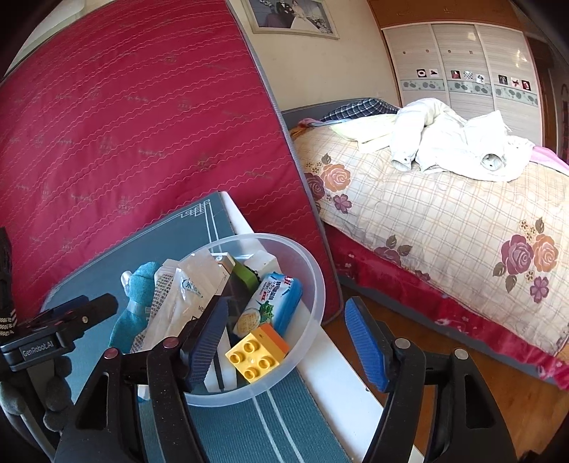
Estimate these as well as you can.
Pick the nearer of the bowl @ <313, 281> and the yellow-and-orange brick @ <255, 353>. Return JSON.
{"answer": "yellow-and-orange brick"}
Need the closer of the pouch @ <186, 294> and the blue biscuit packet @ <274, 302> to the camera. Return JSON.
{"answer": "pouch"}
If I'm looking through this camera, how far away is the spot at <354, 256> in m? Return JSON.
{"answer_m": 0.883}
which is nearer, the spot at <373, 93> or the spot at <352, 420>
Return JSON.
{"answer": "spot at <352, 420>"}
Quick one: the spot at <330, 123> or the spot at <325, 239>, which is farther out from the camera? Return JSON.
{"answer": "spot at <330, 123>"}
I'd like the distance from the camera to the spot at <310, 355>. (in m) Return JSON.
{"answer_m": 0.179}
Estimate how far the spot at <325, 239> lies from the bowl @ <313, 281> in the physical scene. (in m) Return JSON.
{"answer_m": 0.667}
